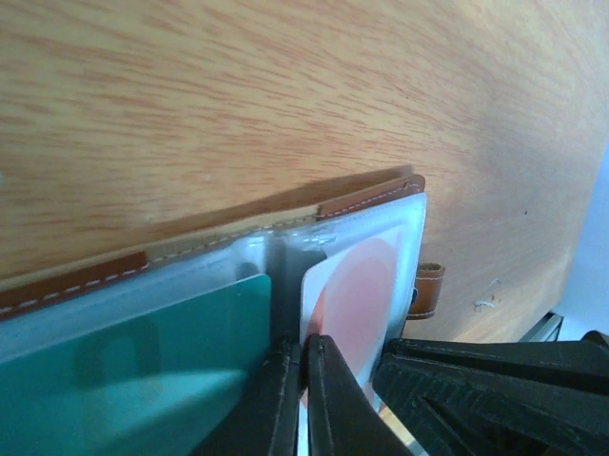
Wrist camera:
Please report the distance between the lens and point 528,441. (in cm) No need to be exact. I'd say 13 centimeters.
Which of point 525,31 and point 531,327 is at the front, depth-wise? Point 525,31, by the look of it.
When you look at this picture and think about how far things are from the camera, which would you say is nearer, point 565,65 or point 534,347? Going with point 534,347.
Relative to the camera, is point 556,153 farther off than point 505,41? yes
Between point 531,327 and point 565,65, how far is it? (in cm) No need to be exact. 28 centimeters or so.
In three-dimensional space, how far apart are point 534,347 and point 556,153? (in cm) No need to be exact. My estimate is 22 centimeters.
